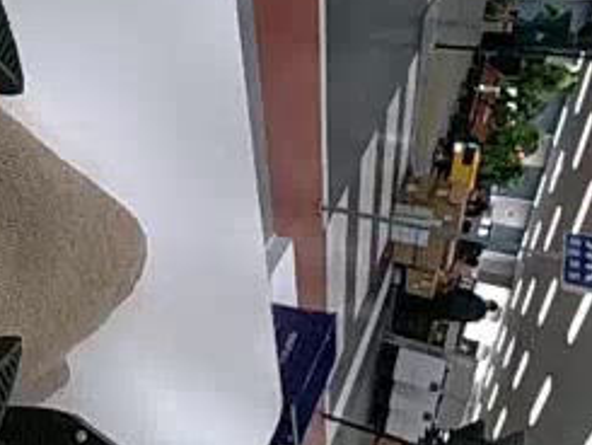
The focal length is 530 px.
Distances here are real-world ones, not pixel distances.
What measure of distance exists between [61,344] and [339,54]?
138.87 inches

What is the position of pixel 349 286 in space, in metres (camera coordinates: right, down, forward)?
(0.522, 0.655, 5.507)

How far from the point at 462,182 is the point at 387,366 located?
10.367 feet

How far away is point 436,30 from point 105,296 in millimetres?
7175

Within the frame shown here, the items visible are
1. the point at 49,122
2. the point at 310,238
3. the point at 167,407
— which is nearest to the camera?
the point at 49,122

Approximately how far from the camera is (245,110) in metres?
0.517

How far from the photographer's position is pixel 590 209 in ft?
25.854

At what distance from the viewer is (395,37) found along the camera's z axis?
198.06 inches

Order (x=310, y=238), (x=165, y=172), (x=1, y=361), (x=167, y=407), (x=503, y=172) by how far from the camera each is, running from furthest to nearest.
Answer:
(x=503, y=172) > (x=310, y=238) > (x=167, y=407) > (x=165, y=172) > (x=1, y=361)

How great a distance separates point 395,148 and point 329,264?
2222 mm

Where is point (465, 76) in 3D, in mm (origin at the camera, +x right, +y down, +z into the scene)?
(2899, -2555, 9526)

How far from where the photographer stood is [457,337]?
8.871 meters

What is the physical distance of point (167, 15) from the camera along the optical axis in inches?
14.43

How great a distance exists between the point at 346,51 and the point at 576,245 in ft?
6.234

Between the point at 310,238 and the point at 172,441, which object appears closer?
the point at 172,441

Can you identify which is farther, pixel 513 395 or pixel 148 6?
pixel 513 395

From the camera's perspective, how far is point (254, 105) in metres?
2.481

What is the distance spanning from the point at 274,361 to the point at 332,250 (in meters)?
3.739

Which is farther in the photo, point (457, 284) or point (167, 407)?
point (457, 284)

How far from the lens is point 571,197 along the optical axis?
856.0 cm

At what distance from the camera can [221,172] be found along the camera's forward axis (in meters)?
0.498

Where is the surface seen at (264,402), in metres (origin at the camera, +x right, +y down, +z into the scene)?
(-0.049, 0.270, 0.789)

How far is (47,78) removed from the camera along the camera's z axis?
0.274 m
